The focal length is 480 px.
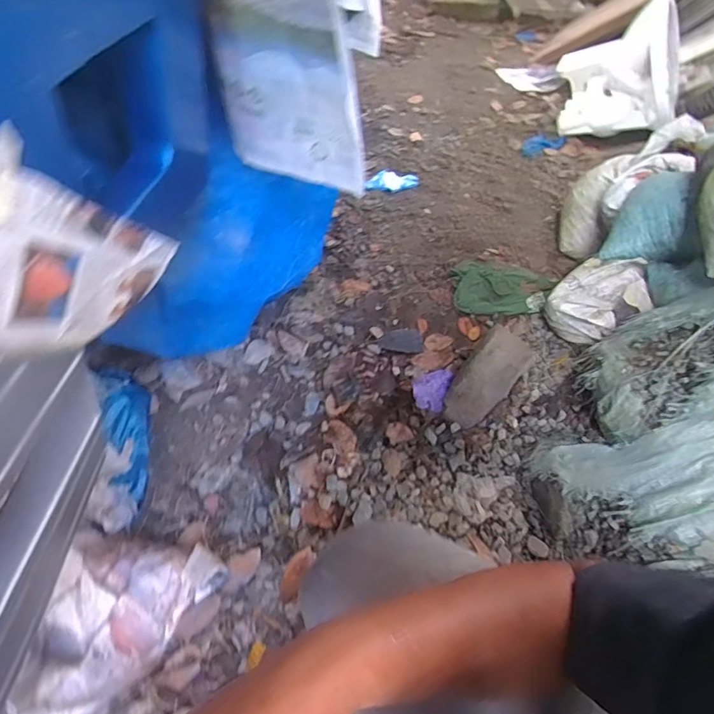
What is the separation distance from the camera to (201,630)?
0.805 meters

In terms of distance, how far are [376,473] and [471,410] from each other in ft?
0.815

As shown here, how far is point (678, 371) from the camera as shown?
86.8 cm

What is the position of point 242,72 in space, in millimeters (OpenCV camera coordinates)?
(-131, -325, 550)

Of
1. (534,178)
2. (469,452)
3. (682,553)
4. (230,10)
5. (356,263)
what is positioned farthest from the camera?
(534,178)

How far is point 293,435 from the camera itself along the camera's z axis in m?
1.066

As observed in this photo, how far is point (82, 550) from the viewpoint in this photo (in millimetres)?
826

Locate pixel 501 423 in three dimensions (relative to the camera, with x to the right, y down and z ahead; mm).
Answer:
(318, 146, 1058)

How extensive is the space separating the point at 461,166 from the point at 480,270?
2.106 ft

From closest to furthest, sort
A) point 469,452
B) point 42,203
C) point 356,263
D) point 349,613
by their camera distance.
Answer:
point 42,203 < point 349,613 < point 469,452 < point 356,263

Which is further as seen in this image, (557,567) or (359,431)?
(359,431)

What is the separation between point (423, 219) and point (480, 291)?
1.253 feet

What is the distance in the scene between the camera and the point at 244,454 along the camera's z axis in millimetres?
1046

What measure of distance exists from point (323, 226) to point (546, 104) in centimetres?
179.4

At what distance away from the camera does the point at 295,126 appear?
579 millimetres

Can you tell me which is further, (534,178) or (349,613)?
(534,178)

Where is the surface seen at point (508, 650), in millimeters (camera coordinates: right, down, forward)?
(103, 200, 329)

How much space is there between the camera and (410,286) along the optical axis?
1.356 metres

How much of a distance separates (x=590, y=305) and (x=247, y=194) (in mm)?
829

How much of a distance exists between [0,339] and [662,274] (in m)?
1.265

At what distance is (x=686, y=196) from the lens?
1087 mm

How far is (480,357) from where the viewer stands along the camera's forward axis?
3.384 feet

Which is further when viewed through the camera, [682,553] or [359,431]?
[359,431]
